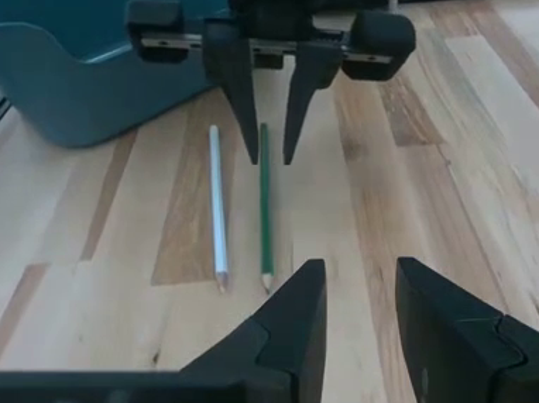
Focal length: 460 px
**right of the claw: the green pencil? (yes/no)**
no

**Report the distance the green pencil lies ahead of the fingertips along the gripper's heading.**
roughly 20.1 centimeters

